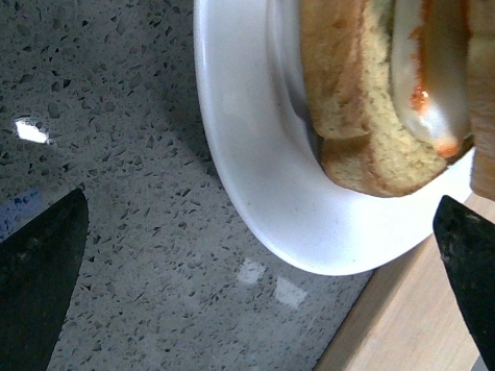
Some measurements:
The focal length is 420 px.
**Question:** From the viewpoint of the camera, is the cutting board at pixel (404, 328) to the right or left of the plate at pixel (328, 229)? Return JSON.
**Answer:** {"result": "right"}

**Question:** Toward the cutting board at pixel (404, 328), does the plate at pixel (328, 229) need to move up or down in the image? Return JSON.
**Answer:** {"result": "down"}

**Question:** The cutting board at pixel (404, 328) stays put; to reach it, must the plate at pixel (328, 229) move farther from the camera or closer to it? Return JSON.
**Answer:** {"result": "farther"}

